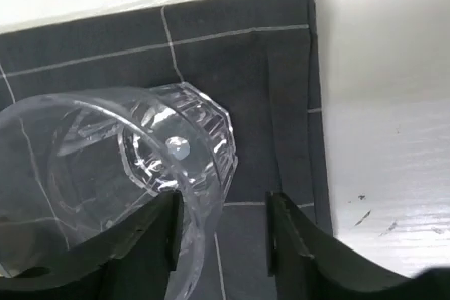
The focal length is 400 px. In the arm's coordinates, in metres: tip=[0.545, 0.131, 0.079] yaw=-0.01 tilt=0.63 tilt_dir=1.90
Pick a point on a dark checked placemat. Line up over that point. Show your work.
Dark checked placemat: pixel (279, 72)
Going straight down, the gripper lands at: (252, 159)
Offset right in the image ≈ 0.013 m
Offset up in the image ≈ 0.043 m
Image right, in the arm's axes = (cos(yaw), sin(yaw)) = (cos(-0.01), sin(-0.01)) = (1.000, -0.010)
Image up, in the arm's axes = (-sin(yaw), cos(yaw)) = (0.010, 1.000)
Move = offset right × image right + offset up × image up = 0.013 × (1.000, -0.010) + 0.043 × (0.010, 1.000) = (0.013, 0.043) m
New position = tip + move = (0.545, 0.131) + (0.013, 0.043) = (0.558, 0.174) m
Distance to move = √(0.013² + 0.043²) = 0.045 m
Lined up before the move (within 0.02 m)? 0.045 ≥ 0.02, so no
